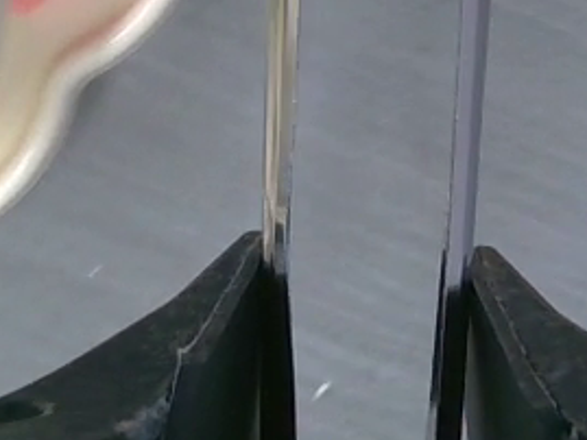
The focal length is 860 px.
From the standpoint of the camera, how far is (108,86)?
37.0 cm

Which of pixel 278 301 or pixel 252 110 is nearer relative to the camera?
pixel 278 301

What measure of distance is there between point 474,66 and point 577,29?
7.7 cm

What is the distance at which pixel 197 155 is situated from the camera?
1.224 ft

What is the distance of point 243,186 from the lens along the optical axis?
374 millimetres

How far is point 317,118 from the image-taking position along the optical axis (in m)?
0.37

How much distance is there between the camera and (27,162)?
36.4 cm

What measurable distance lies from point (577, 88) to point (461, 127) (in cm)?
7.7

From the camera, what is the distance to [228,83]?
0.37 m

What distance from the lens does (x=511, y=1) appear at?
36.3 cm

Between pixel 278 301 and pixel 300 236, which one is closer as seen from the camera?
pixel 278 301

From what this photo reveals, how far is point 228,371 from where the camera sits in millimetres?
101

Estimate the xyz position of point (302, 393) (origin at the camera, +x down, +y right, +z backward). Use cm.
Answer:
(7.6, 0.5, -38.4)

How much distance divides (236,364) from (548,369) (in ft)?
0.13

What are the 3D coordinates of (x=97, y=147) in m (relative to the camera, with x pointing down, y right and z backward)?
(-0.032, -0.083, -0.373)

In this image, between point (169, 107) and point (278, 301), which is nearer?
point (278, 301)

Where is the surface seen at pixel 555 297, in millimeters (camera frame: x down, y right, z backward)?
(35, 118, -378)

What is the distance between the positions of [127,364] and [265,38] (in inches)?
11.41

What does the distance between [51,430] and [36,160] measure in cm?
31.0

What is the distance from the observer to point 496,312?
0.11 metres

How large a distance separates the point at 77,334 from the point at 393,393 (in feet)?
0.46
